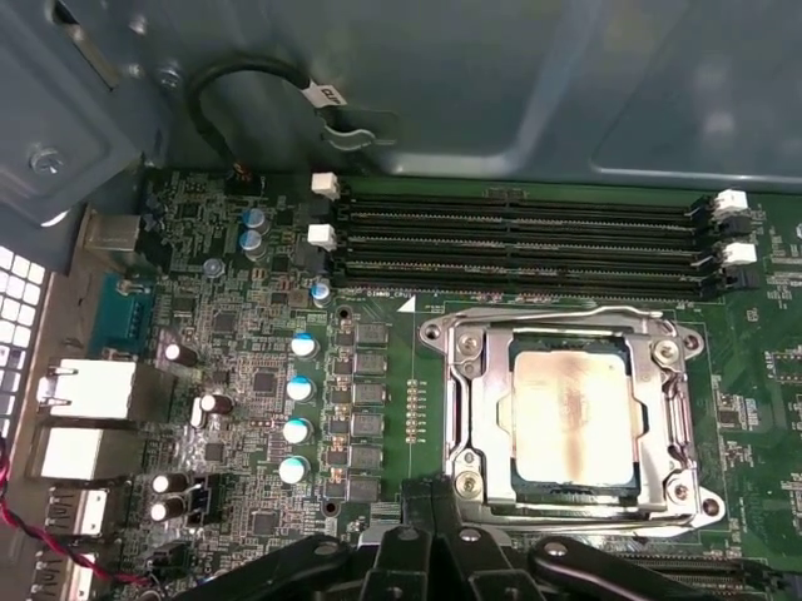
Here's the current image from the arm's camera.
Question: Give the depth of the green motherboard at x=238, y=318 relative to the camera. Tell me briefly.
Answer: The distance between the lens and the green motherboard at x=238, y=318 is 0.18 m.

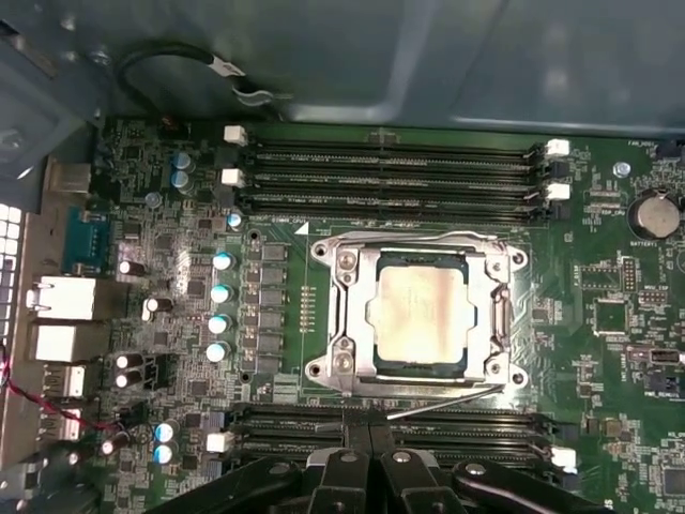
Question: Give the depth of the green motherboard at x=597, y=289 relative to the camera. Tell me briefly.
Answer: The distance between the lens and the green motherboard at x=597, y=289 is 0.20 m.

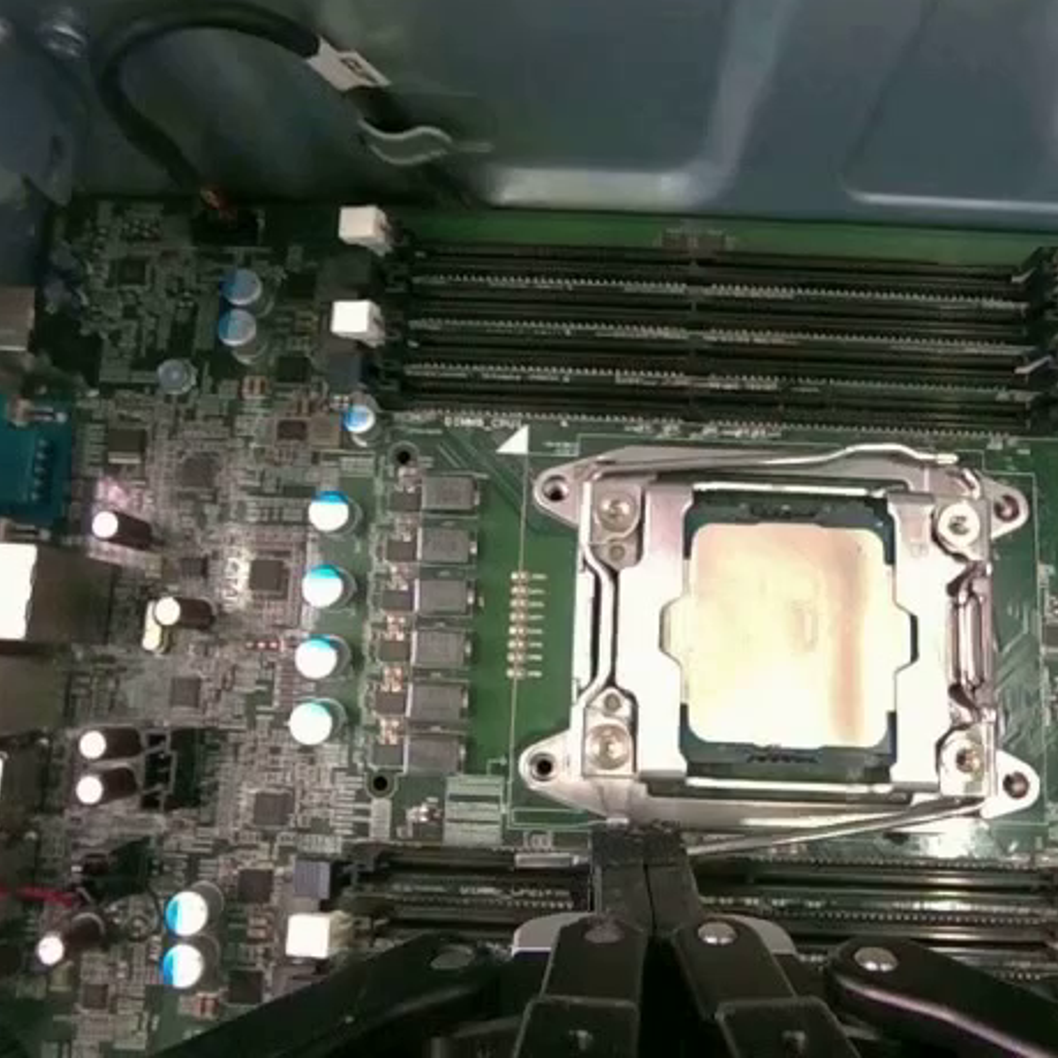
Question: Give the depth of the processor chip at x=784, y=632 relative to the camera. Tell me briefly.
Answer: The distance between the lens and the processor chip at x=784, y=632 is 0.18 m.

